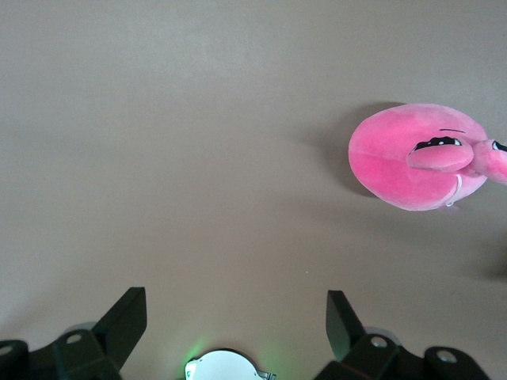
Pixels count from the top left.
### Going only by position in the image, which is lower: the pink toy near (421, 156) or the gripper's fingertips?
the gripper's fingertips

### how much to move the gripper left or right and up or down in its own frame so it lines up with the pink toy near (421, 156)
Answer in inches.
7.6 in right; 3.4 in up

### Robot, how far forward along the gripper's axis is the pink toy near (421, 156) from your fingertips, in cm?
approx. 18.1 cm

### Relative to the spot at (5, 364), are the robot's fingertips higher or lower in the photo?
higher

